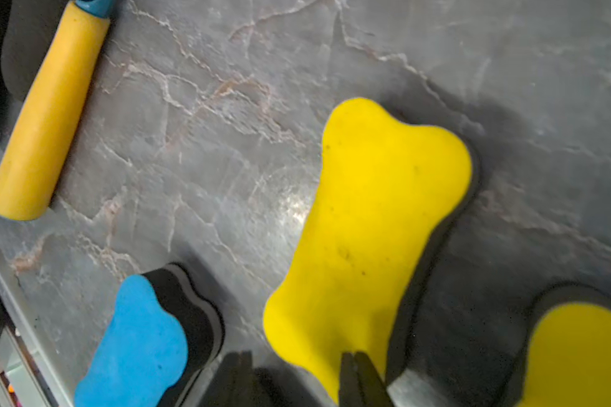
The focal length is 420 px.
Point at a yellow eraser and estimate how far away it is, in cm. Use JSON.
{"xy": [376, 244], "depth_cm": 9.9}
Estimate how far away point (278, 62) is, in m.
0.142
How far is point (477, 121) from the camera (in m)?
0.109
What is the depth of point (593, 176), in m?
0.097
